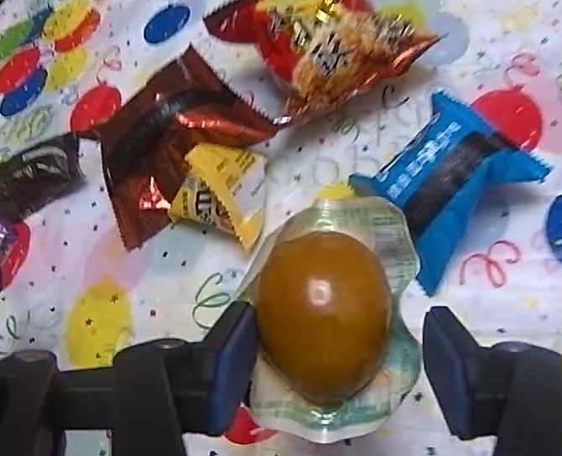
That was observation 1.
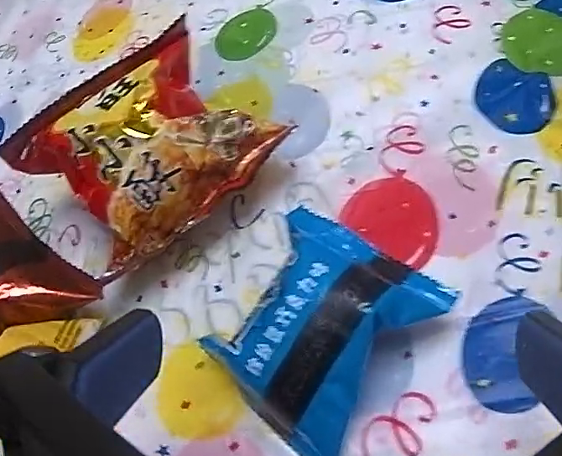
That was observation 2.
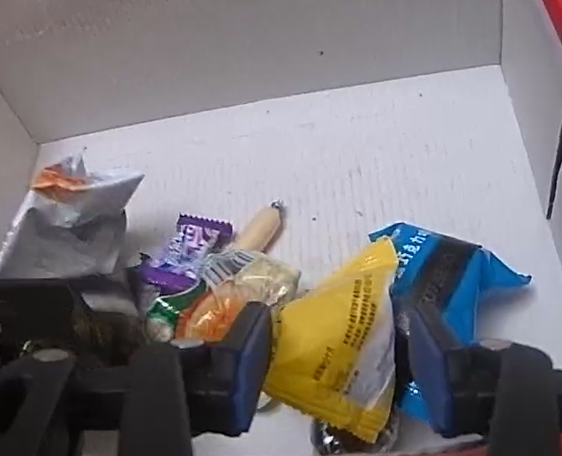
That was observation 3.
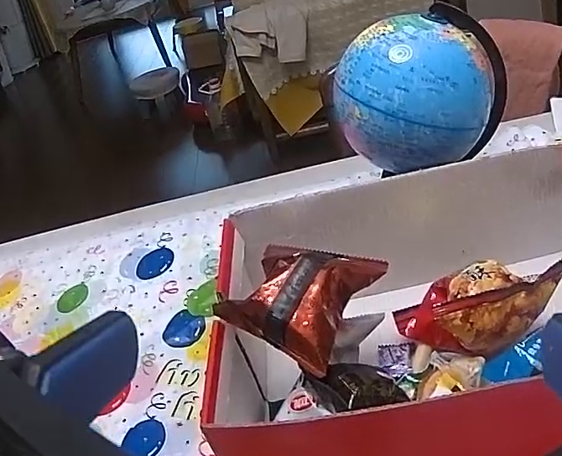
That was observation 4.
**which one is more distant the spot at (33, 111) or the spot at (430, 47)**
the spot at (33, 111)

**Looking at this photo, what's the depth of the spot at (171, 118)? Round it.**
299 cm

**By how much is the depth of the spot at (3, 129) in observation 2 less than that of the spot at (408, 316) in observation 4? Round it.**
11 cm

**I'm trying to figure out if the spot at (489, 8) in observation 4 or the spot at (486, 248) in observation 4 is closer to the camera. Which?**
the spot at (486, 248) in observation 4

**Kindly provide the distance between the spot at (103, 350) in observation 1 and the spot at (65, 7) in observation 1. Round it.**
34 cm

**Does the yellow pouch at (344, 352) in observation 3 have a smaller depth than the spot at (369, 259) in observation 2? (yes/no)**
yes

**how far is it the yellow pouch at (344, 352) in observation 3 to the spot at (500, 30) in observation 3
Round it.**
22 cm

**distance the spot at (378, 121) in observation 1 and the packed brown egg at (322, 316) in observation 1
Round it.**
22 cm

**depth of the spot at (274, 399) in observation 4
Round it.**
47 cm

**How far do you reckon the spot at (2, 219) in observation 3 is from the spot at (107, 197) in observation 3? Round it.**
9 cm

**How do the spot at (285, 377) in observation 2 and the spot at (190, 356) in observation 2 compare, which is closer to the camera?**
the spot at (285, 377) in observation 2

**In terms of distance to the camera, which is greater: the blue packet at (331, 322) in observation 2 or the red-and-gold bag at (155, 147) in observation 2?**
the red-and-gold bag

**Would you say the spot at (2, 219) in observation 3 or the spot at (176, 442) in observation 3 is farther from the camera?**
the spot at (2, 219) in observation 3

